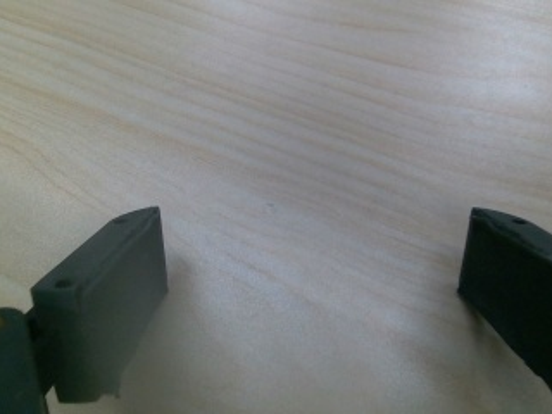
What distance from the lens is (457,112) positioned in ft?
0.427

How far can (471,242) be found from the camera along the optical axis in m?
0.084

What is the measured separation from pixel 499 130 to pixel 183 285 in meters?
0.114

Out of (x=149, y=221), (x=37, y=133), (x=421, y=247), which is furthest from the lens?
(x=37, y=133)

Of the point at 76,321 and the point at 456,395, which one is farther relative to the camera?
the point at 456,395

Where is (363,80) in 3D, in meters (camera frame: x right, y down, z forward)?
(0.032, -0.047, 0.138)

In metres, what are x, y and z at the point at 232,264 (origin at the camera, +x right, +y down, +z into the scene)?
(-0.012, 0.016, 0.105)

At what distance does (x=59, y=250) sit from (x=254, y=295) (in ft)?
0.188

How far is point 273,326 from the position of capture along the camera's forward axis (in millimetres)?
97

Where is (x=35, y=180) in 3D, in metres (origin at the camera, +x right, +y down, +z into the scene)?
(-0.076, -0.008, 0.118)

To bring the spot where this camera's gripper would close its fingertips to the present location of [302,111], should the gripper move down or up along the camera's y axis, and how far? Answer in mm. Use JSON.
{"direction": "up", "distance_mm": 40}

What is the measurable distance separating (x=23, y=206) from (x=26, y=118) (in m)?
0.036

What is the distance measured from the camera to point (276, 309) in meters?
0.099

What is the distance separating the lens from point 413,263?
104 millimetres

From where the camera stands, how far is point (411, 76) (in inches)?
5.45

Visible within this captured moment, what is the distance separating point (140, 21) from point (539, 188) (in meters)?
0.161

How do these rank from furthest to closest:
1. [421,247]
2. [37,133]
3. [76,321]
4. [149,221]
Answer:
[37,133] > [421,247] > [149,221] > [76,321]

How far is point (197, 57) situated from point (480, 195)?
0.112 m

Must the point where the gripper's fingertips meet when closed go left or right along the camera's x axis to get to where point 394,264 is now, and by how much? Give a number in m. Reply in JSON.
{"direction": "right", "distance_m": 0.023}

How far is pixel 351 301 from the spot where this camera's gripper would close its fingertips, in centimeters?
2.5

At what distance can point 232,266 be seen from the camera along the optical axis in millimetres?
104

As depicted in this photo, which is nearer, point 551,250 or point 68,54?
point 551,250

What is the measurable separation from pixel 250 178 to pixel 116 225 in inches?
1.93

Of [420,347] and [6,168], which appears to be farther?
[6,168]

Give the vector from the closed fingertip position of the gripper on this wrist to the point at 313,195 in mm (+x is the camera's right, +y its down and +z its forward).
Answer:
(1, -10, 3)

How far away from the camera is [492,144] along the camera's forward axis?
12.4cm

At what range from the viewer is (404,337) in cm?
9.5
